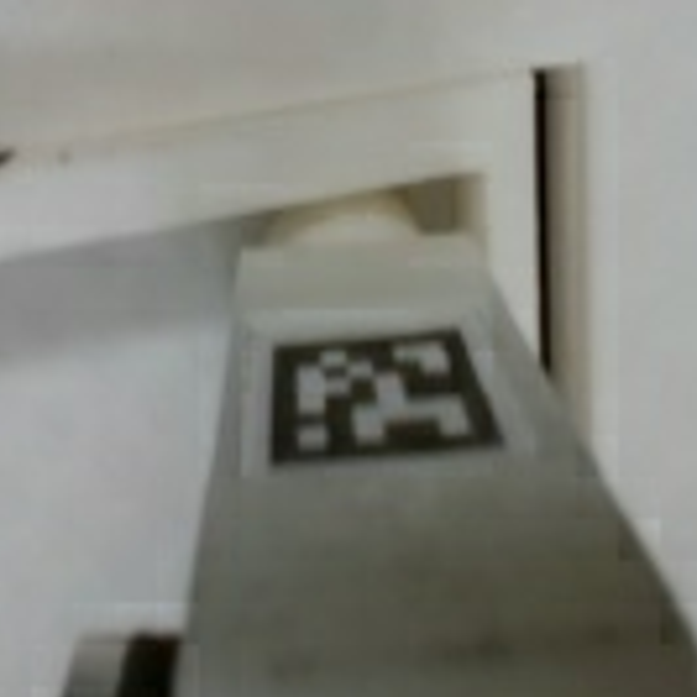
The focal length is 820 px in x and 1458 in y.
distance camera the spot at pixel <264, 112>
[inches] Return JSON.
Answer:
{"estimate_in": 4.3}
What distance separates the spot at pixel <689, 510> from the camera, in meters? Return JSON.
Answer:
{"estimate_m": 0.116}
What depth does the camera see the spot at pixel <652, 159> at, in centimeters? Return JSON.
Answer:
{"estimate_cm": 10.9}
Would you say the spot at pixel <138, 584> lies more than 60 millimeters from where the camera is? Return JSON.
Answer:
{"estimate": true}
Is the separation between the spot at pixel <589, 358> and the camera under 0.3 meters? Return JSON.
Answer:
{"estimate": true}
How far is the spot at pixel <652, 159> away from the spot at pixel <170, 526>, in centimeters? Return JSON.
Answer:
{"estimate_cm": 8.7}
